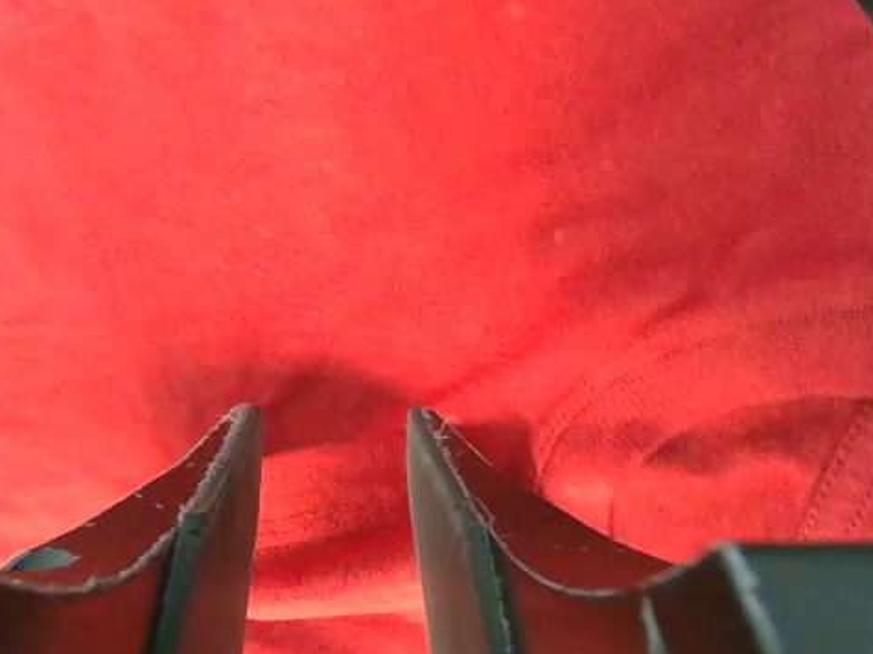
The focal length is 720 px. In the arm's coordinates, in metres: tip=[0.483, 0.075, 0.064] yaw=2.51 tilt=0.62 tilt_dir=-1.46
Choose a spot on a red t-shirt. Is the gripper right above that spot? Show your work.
Red t-shirt: pixel (547, 163)
Going straight down, the gripper lands at: (417, 329)
Gap right in the picture ~ 0.030 m
Gap up in the picture ~ 0.047 m
Picture right, in the arm's axes = (cos(yaw), sin(yaw)) = (cos(2.51), sin(2.51)) = (-0.807, 0.590)
Picture up, in the arm's axes = (-sin(yaw), cos(yaw)) = (-0.590, -0.807)
Move = gap right * picture right + gap up * picture up = 0.030 * (-0.807, 0.590) + 0.047 * (-0.590, -0.807) = (-0.052, -0.020) m
New position = tip + move = (0.483, 0.075) + (-0.052, -0.020) = (0.431, 0.055) m
Distance to move = sqrt((-0.052)**2 + (-0.020)**2) = 0.056 m
Lined up (within 0.02 m)? 0.056 >= 0.02, so no
